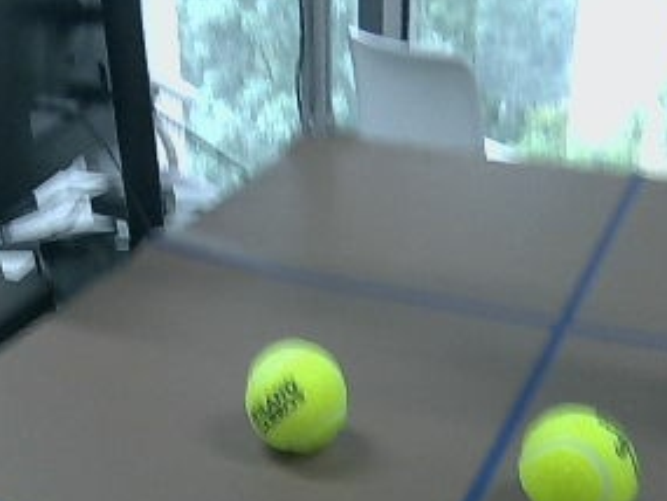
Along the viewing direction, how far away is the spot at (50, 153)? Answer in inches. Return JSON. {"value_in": 43.5}
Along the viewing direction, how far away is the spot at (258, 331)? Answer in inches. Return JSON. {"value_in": 34.9}
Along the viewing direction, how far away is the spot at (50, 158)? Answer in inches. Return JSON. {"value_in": 43.6}
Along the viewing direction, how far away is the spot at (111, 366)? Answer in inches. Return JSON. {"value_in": 32.7}
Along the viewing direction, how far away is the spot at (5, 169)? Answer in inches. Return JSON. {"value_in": 40.5}
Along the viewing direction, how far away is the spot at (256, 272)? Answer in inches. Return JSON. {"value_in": 39.1}
